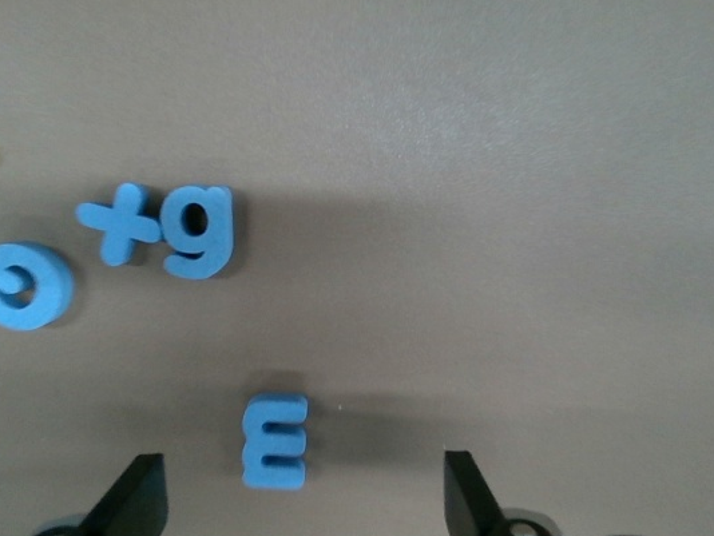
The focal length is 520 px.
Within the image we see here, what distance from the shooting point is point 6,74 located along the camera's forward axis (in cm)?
17.3

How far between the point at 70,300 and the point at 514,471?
18.3 cm

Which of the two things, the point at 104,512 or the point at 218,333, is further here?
the point at 218,333

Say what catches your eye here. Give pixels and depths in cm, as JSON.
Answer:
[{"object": "plus", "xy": [119, 222], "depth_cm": 17.6}]

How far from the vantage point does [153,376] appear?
194 millimetres

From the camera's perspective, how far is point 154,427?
0.197m

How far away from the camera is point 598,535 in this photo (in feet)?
0.694

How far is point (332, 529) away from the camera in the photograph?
0.680ft

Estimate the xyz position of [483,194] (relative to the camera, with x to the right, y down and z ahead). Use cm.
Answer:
(4.5, -2.6, 18.5)

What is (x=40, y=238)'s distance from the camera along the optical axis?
18.3cm

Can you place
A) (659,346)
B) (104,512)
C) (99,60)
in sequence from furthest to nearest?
(659,346) → (99,60) → (104,512)

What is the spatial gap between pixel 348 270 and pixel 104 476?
0.420 ft

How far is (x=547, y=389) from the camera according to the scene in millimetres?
199

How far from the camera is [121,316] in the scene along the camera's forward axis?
189 mm

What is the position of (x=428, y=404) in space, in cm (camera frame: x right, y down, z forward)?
(2.7, 5.3, 19.9)

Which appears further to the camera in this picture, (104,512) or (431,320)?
(431,320)

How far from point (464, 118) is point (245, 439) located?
0.474ft

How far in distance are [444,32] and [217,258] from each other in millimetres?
109
